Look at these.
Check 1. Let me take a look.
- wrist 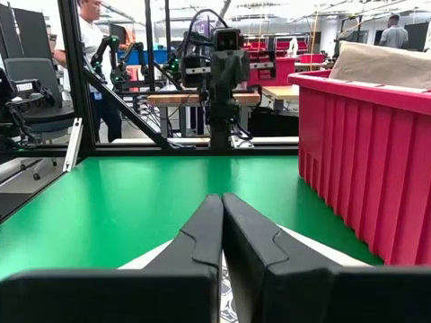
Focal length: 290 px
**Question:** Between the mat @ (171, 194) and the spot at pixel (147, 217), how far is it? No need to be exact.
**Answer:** 9 cm

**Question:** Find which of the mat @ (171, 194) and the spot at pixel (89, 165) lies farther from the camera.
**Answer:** the spot at pixel (89, 165)

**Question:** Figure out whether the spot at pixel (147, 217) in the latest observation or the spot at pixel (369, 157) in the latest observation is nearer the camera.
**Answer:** the spot at pixel (369, 157) in the latest observation

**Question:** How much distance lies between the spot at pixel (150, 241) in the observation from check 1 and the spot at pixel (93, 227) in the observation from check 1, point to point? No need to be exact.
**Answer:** 10 cm

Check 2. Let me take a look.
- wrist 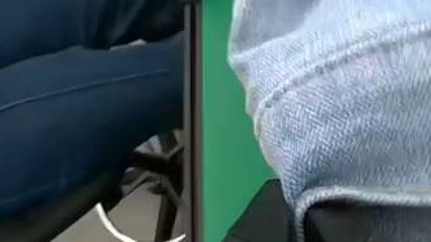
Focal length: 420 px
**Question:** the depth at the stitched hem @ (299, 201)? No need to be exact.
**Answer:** 9 cm

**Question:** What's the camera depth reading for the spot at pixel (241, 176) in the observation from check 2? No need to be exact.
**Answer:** 34 cm

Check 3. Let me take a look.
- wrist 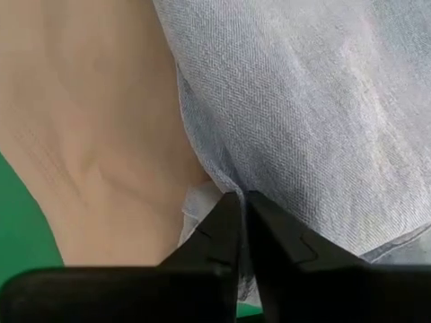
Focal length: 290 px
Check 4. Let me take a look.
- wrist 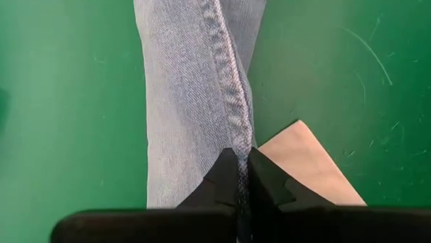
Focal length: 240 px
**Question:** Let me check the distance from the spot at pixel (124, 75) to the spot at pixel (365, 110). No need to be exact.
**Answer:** 22 cm

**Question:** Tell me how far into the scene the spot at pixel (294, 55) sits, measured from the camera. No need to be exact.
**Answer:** 21 cm

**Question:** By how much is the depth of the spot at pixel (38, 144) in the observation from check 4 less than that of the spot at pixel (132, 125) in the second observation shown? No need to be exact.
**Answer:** 40 cm

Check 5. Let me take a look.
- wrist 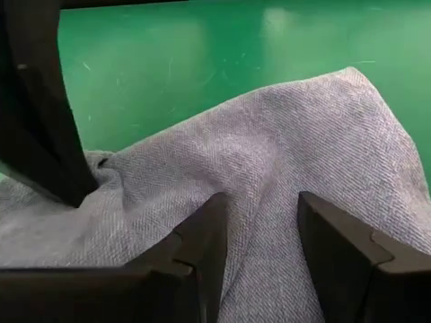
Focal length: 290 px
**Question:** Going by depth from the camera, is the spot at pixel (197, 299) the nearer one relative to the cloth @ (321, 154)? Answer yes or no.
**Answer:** yes

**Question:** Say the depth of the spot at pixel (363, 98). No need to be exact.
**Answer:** 13 cm

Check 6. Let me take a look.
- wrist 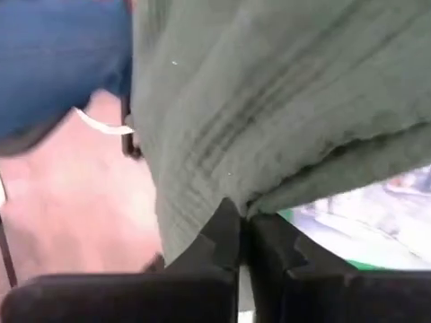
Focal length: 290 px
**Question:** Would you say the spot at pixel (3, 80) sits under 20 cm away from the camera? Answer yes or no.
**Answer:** no

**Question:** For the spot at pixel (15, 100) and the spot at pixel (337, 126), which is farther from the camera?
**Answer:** the spot at pixel (15, 100)

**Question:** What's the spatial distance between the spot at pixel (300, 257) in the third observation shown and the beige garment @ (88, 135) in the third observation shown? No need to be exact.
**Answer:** 14 cm

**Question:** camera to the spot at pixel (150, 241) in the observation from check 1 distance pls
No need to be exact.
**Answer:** 39 cm

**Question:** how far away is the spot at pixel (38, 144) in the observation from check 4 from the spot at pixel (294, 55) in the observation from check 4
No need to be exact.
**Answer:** 26 cm

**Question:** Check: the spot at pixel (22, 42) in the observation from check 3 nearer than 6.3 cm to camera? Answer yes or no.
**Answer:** no

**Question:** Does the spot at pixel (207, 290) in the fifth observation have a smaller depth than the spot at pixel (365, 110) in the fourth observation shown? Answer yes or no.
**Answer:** yes

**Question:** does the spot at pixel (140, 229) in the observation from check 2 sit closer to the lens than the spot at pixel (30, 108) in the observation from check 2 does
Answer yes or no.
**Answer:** no

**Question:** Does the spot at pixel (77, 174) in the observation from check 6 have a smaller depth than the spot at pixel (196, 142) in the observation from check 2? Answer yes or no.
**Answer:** no

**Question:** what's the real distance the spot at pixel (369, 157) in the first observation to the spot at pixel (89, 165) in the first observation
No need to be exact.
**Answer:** 60 cm

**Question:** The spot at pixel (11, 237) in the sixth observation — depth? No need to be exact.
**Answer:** 172 cm

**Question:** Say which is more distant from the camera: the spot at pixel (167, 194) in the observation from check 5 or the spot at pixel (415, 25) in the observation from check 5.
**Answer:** the spot at pixel (415, 25) in the observation from check 5

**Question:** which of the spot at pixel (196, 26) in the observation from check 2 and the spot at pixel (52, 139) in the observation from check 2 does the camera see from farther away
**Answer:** the spot at pixel (52, 139) in the observation from check 2

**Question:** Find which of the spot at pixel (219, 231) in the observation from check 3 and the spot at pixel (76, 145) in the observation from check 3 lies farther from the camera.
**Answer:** the spot at pixel (76, 145) in the observation from check 3

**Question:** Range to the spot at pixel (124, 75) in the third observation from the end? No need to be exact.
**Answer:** 22 cm

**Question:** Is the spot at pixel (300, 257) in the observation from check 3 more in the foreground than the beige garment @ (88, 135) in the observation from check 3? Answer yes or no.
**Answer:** yes

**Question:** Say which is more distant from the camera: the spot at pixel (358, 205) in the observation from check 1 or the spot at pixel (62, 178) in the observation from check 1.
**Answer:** the spot at pixel (62, 178) in the observation from check 1

